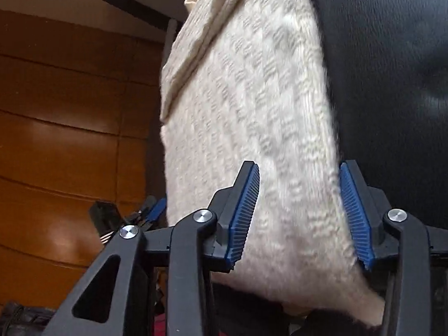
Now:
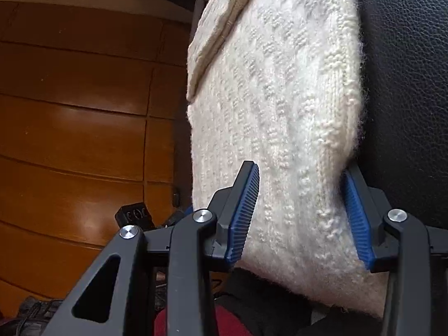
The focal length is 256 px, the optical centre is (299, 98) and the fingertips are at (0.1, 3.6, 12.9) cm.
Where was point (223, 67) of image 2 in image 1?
[196, 91]
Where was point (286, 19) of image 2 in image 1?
[256, 49]
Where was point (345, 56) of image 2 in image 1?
[313, 82]
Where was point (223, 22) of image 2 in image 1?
[197, 48]
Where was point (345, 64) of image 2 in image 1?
[313, 89]
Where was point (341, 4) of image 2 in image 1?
[306, 37]
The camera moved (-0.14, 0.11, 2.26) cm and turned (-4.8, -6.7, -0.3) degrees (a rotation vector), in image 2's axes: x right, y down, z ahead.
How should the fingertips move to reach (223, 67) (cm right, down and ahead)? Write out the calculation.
In image 1: (196, 91)
Lens distortion: small
Corrected for the turn = (196, 91) rotated by (4.8, 6.7, 0.3) degrees = (229, 70)
Parallax in x = 229 - 223 = 6 px, too small to triangulate
Estimated depth ≈ 34.3 cm
Right of the camera ≈ -10.6 cm
Down from the camera ≈ -4.3 cm
From the fingertips = (right, down, depth) - fingertips = (-10.6, -4.3, 34.3) - (0.1, 3.6, 12.9) = (-10.7, -7.9, 21.4) cm
Is that point where the fingertips would close? no
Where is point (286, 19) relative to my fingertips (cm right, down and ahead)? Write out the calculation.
In image 1: (256, 49)
Lens distortion: small
Corrected for the turn = (256, 49) rotated by (4.8, 6.7, 0.3) degrees = (286, 27)
Parallax in y = 27 - 19 = 8 px, too small to triangulate
Estimated depth ≈ 20.5 cm
Right of the camera ≈ -1.1 cm
Down from the camera ≈ -6.6 cm
From the fingertips = (right, down, depth) - fingertips = (-1.1, -6.6, 20.5) - (0.1, 3.6, 12.9) = (-1.2, -10.2, 7.6) cm
Is that point where the fingertips would close? no
